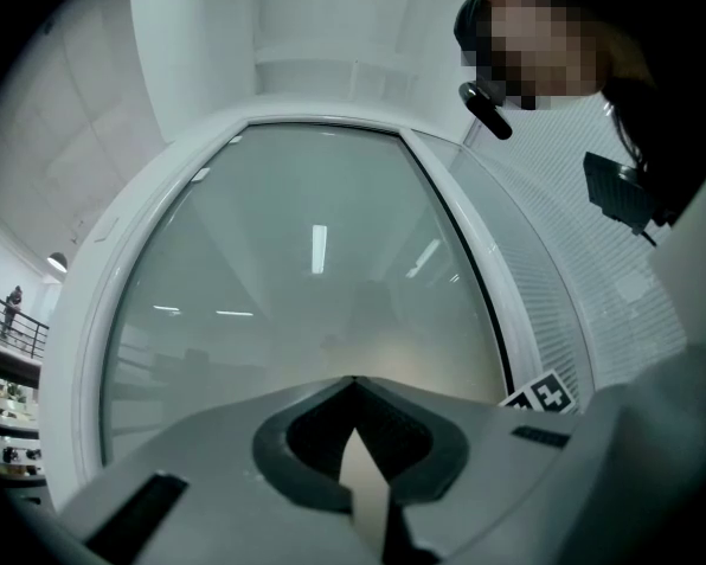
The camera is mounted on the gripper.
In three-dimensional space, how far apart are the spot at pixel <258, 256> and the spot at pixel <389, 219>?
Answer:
337 mm
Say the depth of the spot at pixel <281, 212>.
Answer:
421 mm
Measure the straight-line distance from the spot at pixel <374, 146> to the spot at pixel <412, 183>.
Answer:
327 mm
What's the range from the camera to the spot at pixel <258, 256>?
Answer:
348 mm
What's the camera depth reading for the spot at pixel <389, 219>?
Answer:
467 mm
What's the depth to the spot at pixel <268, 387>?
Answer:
243 mm
